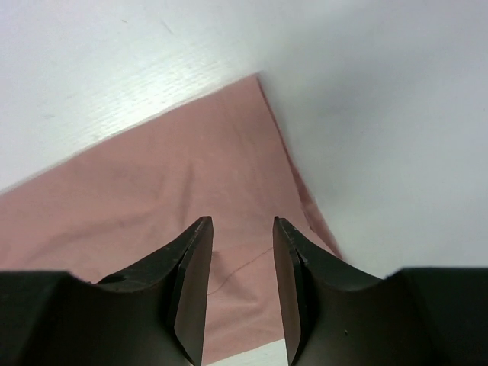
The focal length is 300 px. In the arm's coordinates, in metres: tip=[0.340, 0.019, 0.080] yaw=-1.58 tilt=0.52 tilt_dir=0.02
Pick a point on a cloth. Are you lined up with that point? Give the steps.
Cloth: pixel (212, 158)
Going straight down, the gripper lands at: (244, 174)
Offset right in the picture ≈ -0.024 m
Offset up in the picture ≈ 0.013 m
Picture right, in the arm's axes = (cos(yaw), sin(yaw)) = (cos(-1.58), sin(-1.58)) = (-0.009, -1.000)
Picture up, in the arm's axes = (-sin(yaw), cos(yaw)) = (1.000, -0.009)
Move = offset right × picture right + offset up × picture up = -0.024 × (-0.009, -1.000) + 0.013 × (1.000, -0.009) = (0.013, 0.024) m
Goal = tip + move = (0.340, 0.019) + (0.013, 0.024) = (0.353, 0.043) m
Length of the move = √(0.013² + 0.024²) = 0.027 m
Lined up (within 0.02 m)? 0.027 ≥ 0.02, so no
